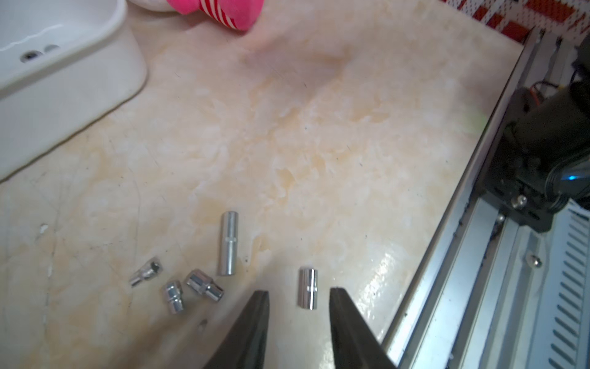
**pointing line of jaws within 3 cm of the short socket at (307, 289)
Write 1 for yes and 0 for no.**
0

**How far ahead of your fingertips is the short socket at (307, 289), counting only the way the gripper faces? Give it in cm. Answer in a sentence.**
The short socket at (307, 289) lies ahead of the gripper tips, along the gripper axis, by 4.6 cm.

